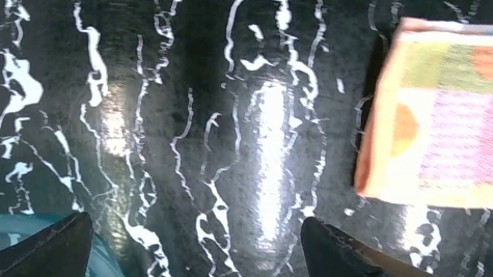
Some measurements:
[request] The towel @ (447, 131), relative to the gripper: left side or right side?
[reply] Right.
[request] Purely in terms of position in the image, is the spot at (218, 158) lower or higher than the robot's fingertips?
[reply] Higher.
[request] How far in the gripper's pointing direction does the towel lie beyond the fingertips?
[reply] 12.5 cm.
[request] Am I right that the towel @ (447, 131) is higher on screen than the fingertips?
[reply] Yes.
